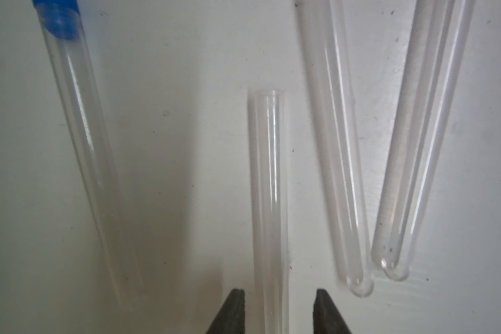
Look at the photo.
- Would sliding the test tube @ (54, 1) rightward in the image start closing the horizontal gap to the slender tube @ (267, 145)?
- Yes
- Which image direction, left or right, takes a centred tool toward the test tube @ (54, 1)?
- Left
